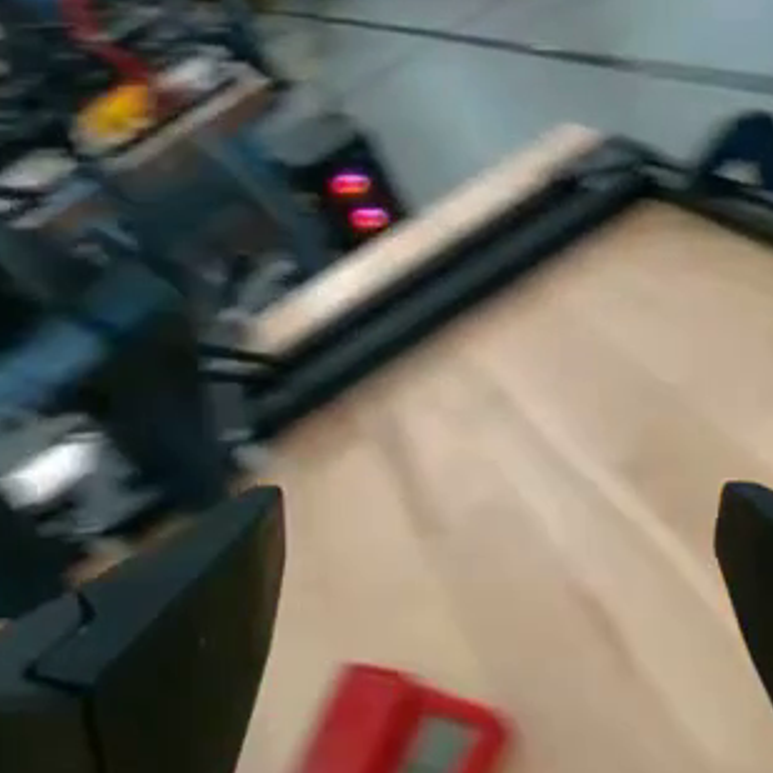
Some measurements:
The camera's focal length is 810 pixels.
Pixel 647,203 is 0mm above the table.
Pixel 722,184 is 17mm above the table.
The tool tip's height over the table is 182mm.
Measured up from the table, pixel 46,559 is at 147mm.
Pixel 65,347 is 195mm above the table.
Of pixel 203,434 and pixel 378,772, pixel 378,772 is lower.
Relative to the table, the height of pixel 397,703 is 19mm.
